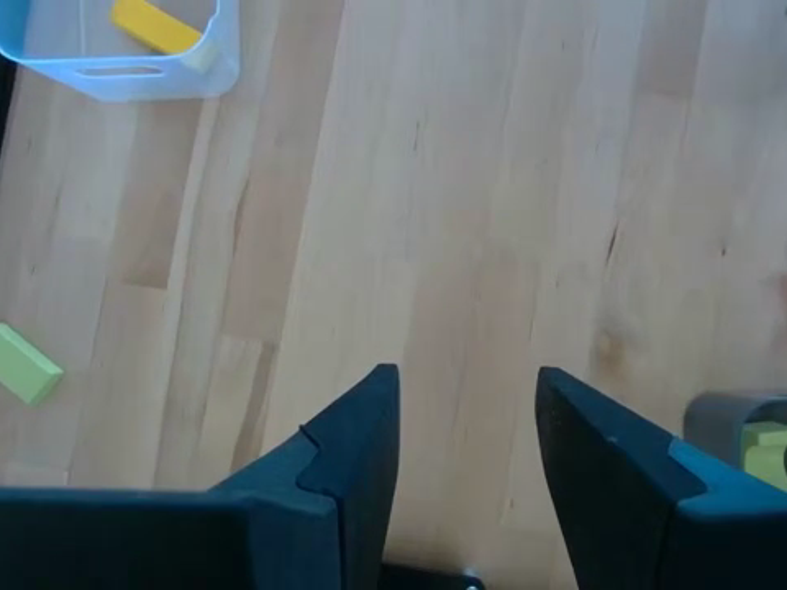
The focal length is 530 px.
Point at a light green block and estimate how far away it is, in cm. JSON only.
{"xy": [2, 353], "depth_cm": 38.7}
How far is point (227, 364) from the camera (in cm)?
40.3
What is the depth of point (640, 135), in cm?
41.5
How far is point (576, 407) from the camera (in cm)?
8.4
